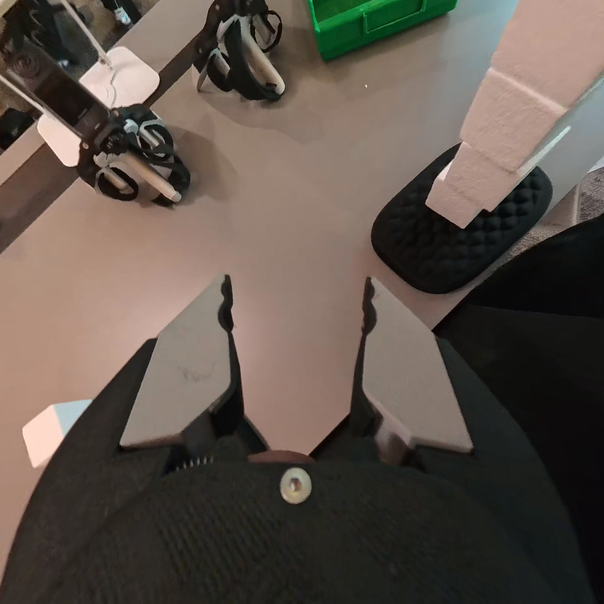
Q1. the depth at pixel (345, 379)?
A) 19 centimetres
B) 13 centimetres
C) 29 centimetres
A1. C) 29 centimetres

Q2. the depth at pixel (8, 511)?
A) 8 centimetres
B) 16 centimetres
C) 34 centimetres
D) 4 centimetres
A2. C) 34 centimetres

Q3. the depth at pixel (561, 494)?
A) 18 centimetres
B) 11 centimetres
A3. B) 11 centimetres

